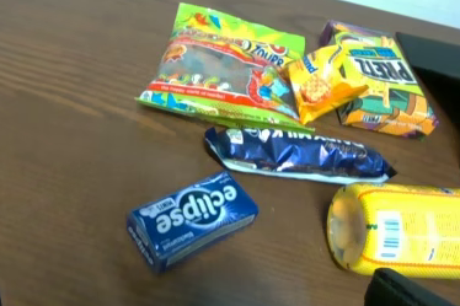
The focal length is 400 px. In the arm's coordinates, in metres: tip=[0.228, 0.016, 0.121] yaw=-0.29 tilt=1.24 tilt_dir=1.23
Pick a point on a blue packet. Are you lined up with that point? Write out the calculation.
Blue packet: at (177, 225)
Going straight down, the gripper lands: below the picture
Gap right in the picture ≈ 0.017 m
Gap up in the picture ≈ 0.094 m
Picture right, in the arm's axes = (cos(yaw), sin(yaw)) = (cos(-0.29), sin(-0.29)) = (0.958, -0.286)
Picture up, in the arm's axes = (-sin(yaw), cos(yaw)) = (0.286, 0.958)
Move = gap right * picture right + gap up * picture up = 0.017 * (0.958, -0.286) + 0.094 * (0.286, 0.958) = (0.043, 0.085) m
Goal = tip + move = (0.228, 0.016) + (0.043, 0.085) = (0.271, 0.101) m
Distance to move = sqrt(0.043^2 + 0.085^2) = 0.095 m
Lined up (within 0.02 m)? 0.095 >= 0.02, so no
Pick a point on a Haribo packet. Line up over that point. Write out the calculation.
Haribo packet: at (218, 84)
Going straight down, the gripper lands: below the picture
Gap right in the picture ≈ 0.048 m
Gap up in the picture ≈ 0.234 m
Picture right, in the arm's axes = (cos(yaw), sin(yaw)) = (cos(-0.29), sin(-0.29)) = (0.958, -0.286)
Picture up, in the arm's axes = (-sin(yaw), cos(yaw)) = (0.286, 0.958)
Move = gap right * picture right + gap up * picture up = 0.048 * (0.958, -0.286) + 0.234 * (0.286, 0.958) = (0.113, 0.210) m
Goal = tip + move = (0.228, 0.016) + (0.113, 0.210) = (0.341, 0.226) m
Distance to move = sqrt(0.113^2 + 0.210^2) = 0.238 m
Already lined up (within 0.02 m)? 0.238 >= 0.02, so no
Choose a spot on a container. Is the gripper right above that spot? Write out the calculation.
Container: at (428, 232)
Going straight down, the gripper lands: below the picture
Gap right in the picture ≈ 0.158 m
Gap up in the picture ≈ 0.085 m
Picture right, in the arm's axes = (cos(yaw), sin(yaw)) = (cos(-0.29), sin(-0.29)) = (0.958, -0.286)
Picture up, in the arm's axes = (-sin(yaw), cos(yaw)) = (0.286, 0.958)
Move = gap right * picture right + gap up * picture up = 0.158 * (0.958, -0.286) + 0.085 * (0.286, 0.958) = (0.176, 0.036) m
Goal = tip + move = (0.228, 0.016) + (0.176, 0.036) = (0.404, 0.052) m
Distance to move = sqrt(0.176^2 + 0.036^2) = 0.180 m
Lined up (within 0.02 m)? 0.180 >= 0.02, so no
